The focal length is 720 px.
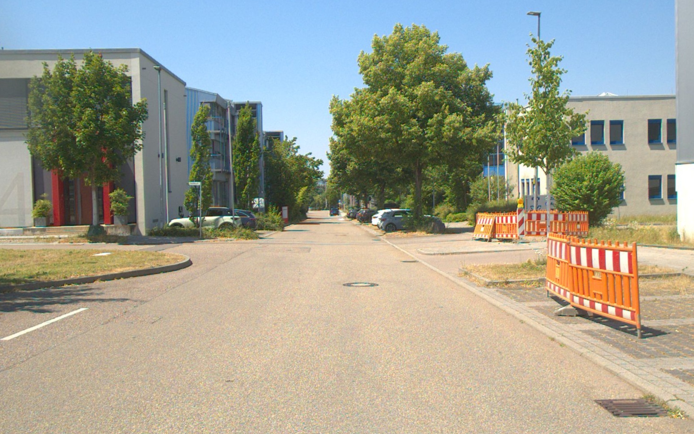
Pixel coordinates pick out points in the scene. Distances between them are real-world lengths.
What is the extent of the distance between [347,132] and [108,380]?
115 ft

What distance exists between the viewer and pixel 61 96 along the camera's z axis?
110 feet

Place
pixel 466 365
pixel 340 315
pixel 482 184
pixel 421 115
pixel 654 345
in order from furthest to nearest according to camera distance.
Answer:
pixel 482 184
pixel 421 115
pixel 340 315
pixel 654 345
pixel 466 365

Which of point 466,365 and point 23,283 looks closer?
point 466,365

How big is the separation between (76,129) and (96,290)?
20426mm

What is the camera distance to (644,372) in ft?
22.5

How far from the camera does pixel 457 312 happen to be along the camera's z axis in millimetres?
11446

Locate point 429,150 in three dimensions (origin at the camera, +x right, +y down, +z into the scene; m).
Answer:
(4.57, -3.47, 39.40)

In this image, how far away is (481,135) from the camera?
38735mm

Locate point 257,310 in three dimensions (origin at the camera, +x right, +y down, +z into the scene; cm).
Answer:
(-150, 149, 1216)

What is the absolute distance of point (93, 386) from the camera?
6875 millimetres

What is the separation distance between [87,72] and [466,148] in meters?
20.0

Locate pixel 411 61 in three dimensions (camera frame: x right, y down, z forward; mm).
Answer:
(3679, -8509, 41112)

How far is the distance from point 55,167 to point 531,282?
87.0 feet

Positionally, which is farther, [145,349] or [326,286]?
[326,286]

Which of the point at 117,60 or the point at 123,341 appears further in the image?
the point at 117,60

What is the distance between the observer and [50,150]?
3405 cm

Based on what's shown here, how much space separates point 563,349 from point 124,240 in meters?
31.0

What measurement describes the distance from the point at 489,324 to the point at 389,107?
95.6 ft

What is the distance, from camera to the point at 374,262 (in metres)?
23.2

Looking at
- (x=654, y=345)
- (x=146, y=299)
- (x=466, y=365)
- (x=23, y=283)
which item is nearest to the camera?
(x=466, y=365)

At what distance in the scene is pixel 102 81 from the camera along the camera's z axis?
114 ft

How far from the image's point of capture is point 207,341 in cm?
920
